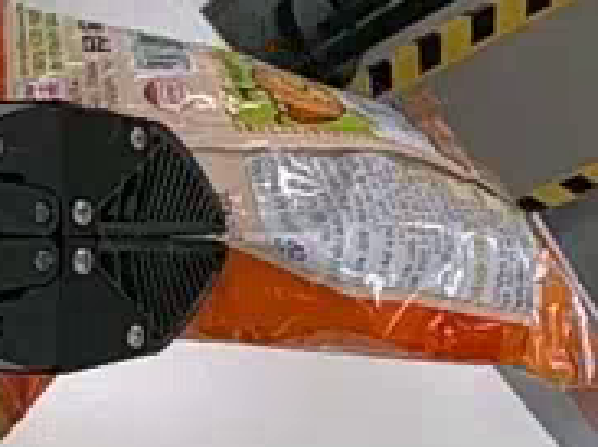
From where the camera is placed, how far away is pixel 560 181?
225.8 centimetres

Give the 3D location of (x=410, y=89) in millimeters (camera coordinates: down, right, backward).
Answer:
(-427, 356, -2242)

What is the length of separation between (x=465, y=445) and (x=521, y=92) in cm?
165.7

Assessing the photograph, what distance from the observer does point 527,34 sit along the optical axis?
2.030 meters

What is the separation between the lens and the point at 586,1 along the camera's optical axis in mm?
1921

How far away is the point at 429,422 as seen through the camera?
2.198 feet

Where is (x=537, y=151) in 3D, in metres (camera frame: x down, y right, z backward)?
(-0.237, 0.777, -2.228)

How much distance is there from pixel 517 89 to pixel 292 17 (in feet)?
2.371

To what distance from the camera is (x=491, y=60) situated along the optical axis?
210.9cm

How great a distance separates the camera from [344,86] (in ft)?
7.626

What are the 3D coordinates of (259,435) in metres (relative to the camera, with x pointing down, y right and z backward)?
(0.153, -0.026, -0.524)

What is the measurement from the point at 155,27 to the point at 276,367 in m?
0.262

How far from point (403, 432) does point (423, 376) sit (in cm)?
7.4

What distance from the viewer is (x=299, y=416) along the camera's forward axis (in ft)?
1.789

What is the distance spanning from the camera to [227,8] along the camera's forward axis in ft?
6.504

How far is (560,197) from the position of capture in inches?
90.36

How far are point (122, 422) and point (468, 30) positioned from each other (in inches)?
74.01
